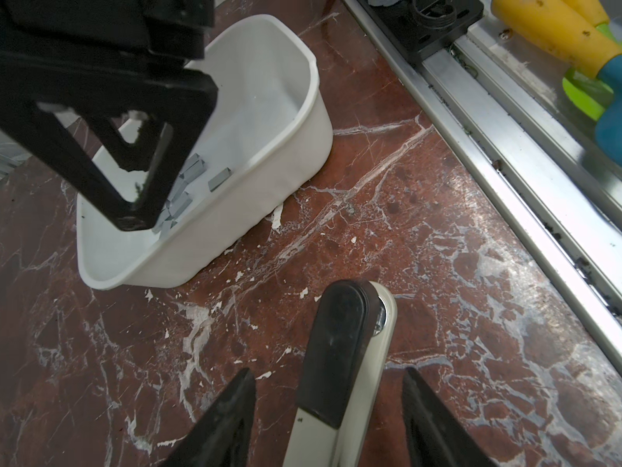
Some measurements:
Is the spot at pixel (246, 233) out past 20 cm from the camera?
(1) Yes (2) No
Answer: (1)
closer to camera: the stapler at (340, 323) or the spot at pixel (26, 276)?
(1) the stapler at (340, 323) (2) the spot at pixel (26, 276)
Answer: (1)
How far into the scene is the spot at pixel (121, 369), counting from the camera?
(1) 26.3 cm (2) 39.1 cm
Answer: (1)
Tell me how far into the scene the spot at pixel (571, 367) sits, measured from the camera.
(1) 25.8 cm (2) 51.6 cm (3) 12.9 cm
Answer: (3)
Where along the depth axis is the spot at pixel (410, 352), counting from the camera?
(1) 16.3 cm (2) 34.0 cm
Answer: (1)
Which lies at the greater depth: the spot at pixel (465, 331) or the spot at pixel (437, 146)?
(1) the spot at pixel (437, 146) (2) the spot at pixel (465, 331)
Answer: (1)
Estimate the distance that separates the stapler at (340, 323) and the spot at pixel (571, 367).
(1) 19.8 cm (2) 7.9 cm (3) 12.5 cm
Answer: (3)
